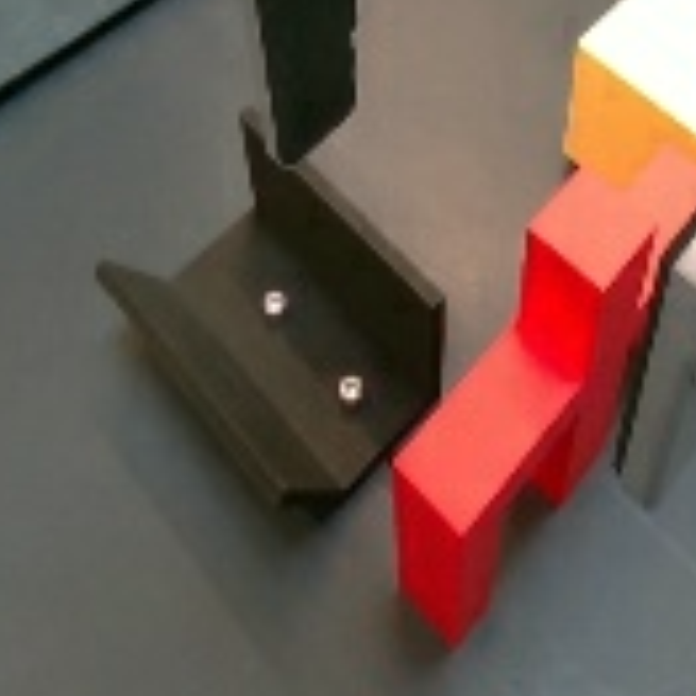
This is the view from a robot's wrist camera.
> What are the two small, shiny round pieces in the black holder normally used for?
Fastening things in place
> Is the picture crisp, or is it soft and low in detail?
Soft and low in detail
> How far is point x=247, y=608 from where the picture was taken?
31.7 centimeters
> In the actual world, the fixture seen at x=278, y=342 is how far from point x=55, y=523?
10.7 centimeters
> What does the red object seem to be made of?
It looks like it is made of smooth, hard plastic.
> What's the distance to the fixture seen at x=278, y=342 from the camera position?
36.9 centimeters
